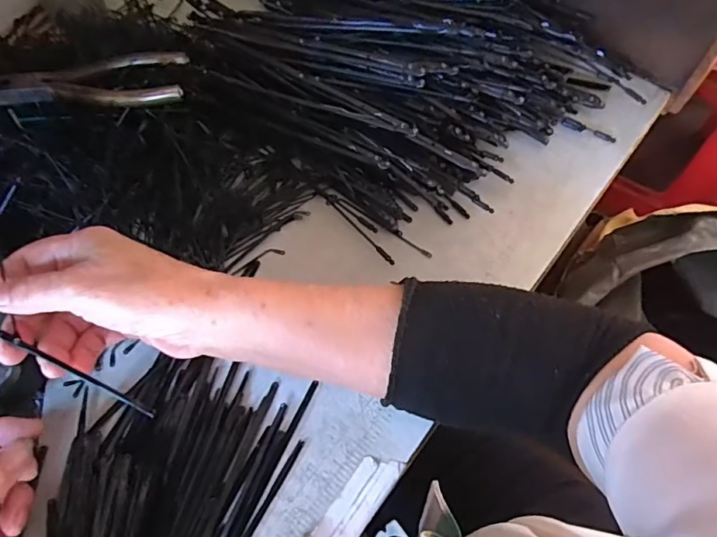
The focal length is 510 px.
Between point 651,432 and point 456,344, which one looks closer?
point 651,432

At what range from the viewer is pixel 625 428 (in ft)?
0.72

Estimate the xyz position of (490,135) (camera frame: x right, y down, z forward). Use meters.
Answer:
(0.096, -0.097, 0.375)

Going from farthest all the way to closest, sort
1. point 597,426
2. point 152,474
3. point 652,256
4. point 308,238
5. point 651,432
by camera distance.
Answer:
1. point 652,256
2. point 308,238
3. point 152,474
4. point 597,426
5. point 651,432

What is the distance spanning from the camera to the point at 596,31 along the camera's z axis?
0.41 metres

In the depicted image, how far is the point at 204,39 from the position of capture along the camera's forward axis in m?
0.41

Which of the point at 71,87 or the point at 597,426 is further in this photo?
the point at 71,87

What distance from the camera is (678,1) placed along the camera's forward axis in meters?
0.37

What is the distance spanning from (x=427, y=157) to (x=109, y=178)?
23.1 centimetres

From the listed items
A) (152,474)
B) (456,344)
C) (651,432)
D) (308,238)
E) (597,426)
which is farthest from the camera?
(308,238)

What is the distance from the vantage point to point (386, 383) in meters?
0.27

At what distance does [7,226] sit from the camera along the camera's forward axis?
359 millimetres

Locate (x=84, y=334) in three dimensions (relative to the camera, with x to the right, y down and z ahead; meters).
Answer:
(-0.162, 0.039, 0.298)

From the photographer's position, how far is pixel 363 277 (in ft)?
1.13

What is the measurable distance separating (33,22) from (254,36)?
252 mm

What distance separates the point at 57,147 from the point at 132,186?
0.195ft

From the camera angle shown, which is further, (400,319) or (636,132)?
(636,132)

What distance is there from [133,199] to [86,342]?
4.69 inches

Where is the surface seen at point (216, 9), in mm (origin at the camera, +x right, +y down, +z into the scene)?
(-117, -213, 424)

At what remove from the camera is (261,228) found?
1.217 feet

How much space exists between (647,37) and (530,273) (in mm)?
217

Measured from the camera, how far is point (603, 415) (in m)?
0.23

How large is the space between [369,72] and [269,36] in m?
0.09
